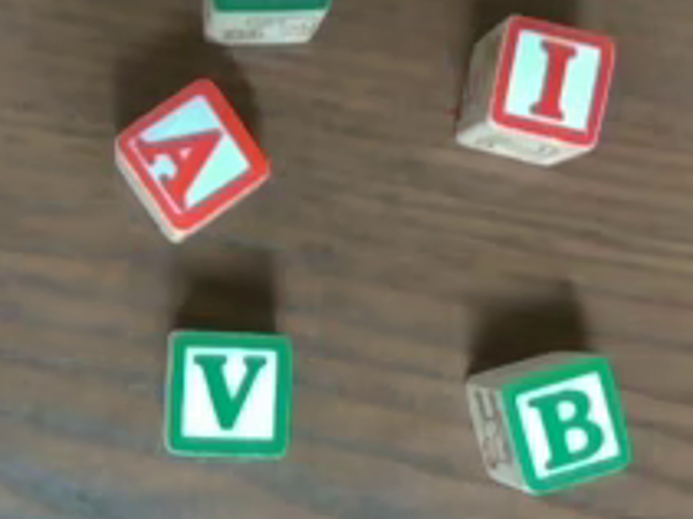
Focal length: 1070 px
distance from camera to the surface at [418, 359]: 0.303 meters
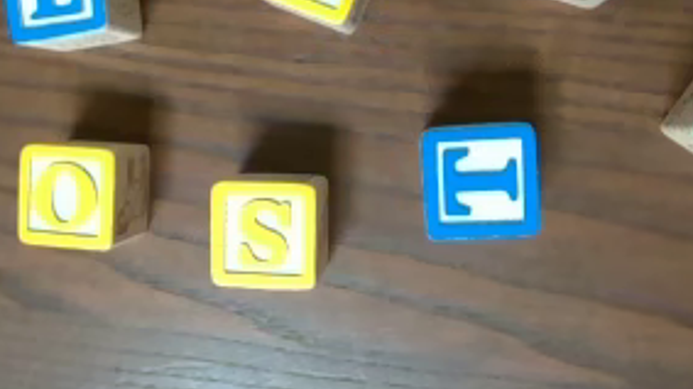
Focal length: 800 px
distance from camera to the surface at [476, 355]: 0.251 meters
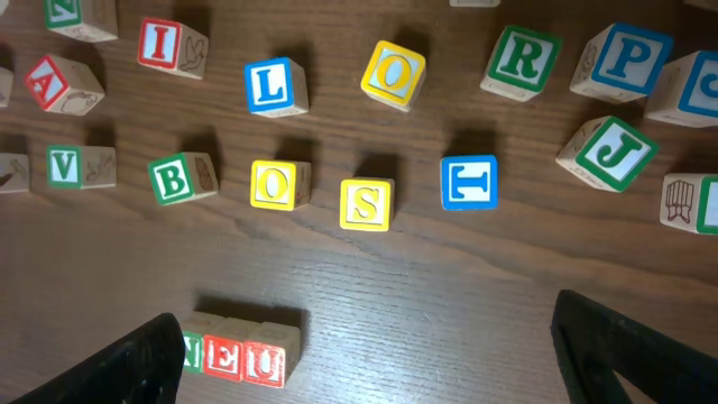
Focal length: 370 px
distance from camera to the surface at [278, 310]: 0.271 meters
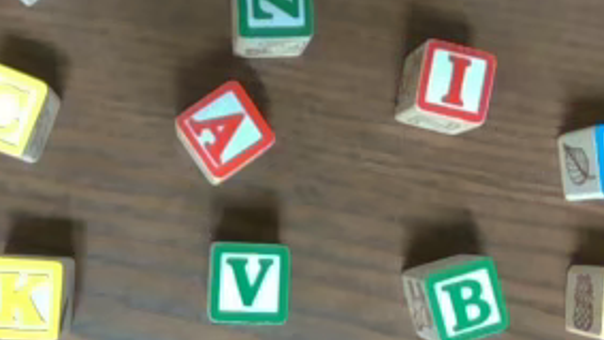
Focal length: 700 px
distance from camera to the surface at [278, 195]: 0.299 meters
